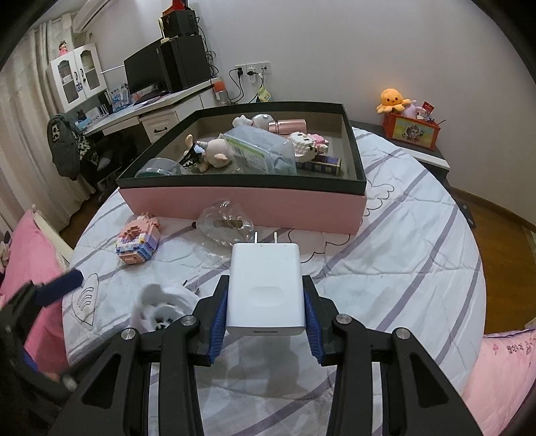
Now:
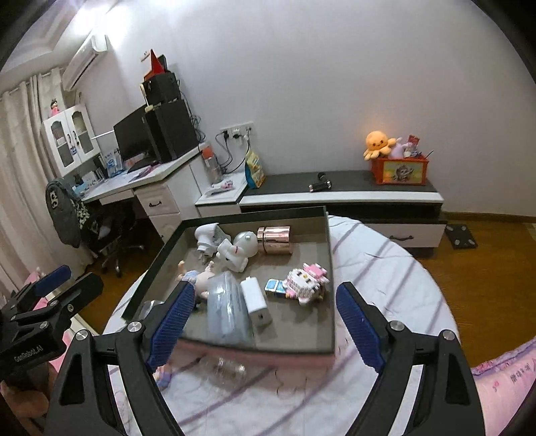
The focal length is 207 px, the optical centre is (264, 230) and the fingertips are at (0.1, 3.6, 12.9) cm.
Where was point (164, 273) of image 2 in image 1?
[170, 152]
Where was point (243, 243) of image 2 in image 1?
[259, 120]
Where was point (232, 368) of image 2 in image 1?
[239, 219]
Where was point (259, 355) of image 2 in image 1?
[275, 198]
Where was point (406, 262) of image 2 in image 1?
[418, 167]
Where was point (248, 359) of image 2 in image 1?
[259, 209]
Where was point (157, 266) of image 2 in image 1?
[165, 142]
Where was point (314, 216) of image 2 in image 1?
[331, 112]
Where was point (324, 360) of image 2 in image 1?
[349, 218]
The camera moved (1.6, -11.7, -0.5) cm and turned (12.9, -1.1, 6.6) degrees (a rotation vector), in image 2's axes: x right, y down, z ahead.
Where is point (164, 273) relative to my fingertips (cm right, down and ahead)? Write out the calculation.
Match in image 1: (170, 152)
Lens distortion: too large to triangulate
Estimated depth ≈ 32.8 cm
Right of the camera ≈ -17.5 cm
Down from the camera ≈ 7.7 cm
Offset = (right, down, depth) - fingertips = (-17.5, 7.7, 32.8) - (0.1, 3.6, 12.9) = (-17.6, 4.1, 19.9) cm
Between the fingers? no
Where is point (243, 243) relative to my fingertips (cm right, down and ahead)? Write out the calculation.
Match in image 1: (259, 120)
Lens distortion: too large to triangulate
Estimated depth ≈ 31.5 cm
Right of the camera = (x - centre x) × depth / focal length = (243 - 264) × 31.5 / 207 = -3.2 cm
Down from the camera = (y - centre y) × depth / focal length = (243 - 230) × 31.5 / 207 = 2.0 cm
Offset = (right, down, depth) - fingertips = (-3.2, 2.0, 31.5) - (0.1, 3.6, 12.9) = (-3.3, -1.6, 18.6) cm
Between the fingers? no
